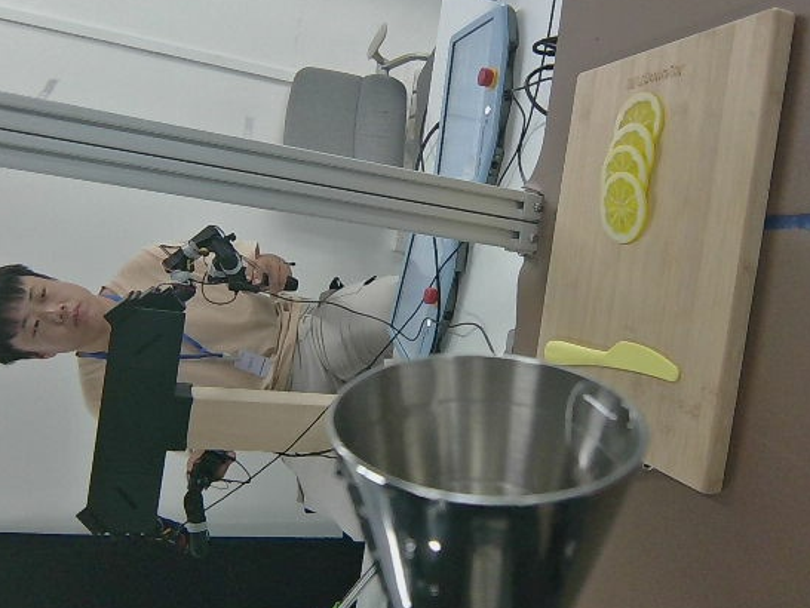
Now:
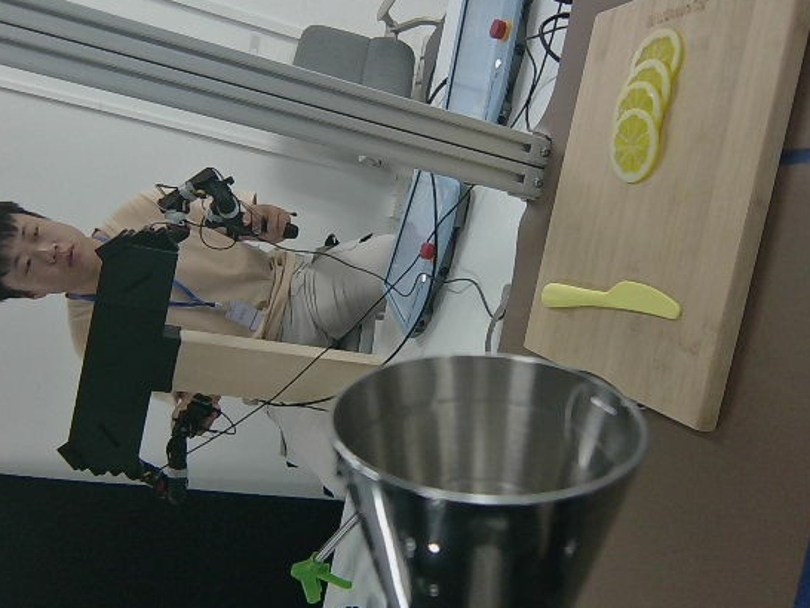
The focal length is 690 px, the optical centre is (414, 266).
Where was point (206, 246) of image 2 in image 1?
[212, 303]
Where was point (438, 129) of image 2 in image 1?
[433, 194]
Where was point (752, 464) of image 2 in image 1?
[759, 528]
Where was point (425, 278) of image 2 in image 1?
[429, 322]
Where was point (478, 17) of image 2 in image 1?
[465, 64]
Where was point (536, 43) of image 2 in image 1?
[522, 95]
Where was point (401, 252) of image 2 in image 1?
[405, 296]
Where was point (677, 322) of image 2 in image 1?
[676, 384]
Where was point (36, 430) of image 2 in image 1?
[53, 487]
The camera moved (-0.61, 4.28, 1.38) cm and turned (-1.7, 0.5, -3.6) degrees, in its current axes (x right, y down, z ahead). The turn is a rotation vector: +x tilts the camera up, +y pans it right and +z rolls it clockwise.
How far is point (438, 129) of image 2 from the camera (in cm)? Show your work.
Match in image 1: (433, 194)
Lens distortion: small
With the camera's turn undone = (433, 194) rotated by (1.7, -0.5, 3.6) degrees = (432, 174)
Disparity in y = 174 − 129 = 45 px
Pixels from centre = 174 − 266 = -92 px
Depth = (focal length × move down − pixels from centre × move ahead) / disparity = (690 × 4.28 − (-92) × 1.38) / 45 = (2953.2 − (-126.96)) / 45 = 3080.16 / 45 = 68.4 cm
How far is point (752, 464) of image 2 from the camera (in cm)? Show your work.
Match in image 1: (759, 528)
Lens distortion: small
With the camera's turn undone = (759, 528) rotated by (1.7, -0.5, 3.6) degrees = (732, 524)
Disparity in y = 524 − 464 = 60 px
Pixels from centre = 524 − 266 = 258 px
Depth = (focal length × move down − pixels from centre × move ahead) / disparity = (690 × 4.28 − 258 × 1.38) / 60 = (2953.2 − 356.04) / 60 = 2597.16 / 60 = 43.3 cm
